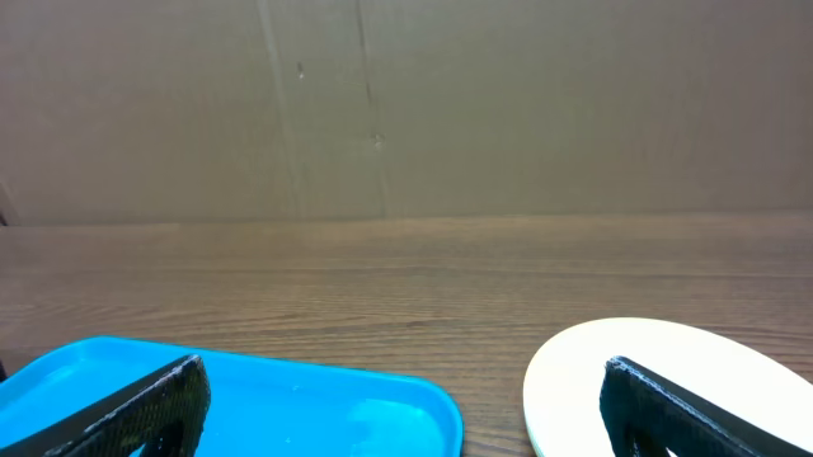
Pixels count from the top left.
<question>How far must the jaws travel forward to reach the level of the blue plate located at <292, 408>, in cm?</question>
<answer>16.7</answer>
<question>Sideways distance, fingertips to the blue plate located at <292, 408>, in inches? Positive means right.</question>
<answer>-3.5</answer>
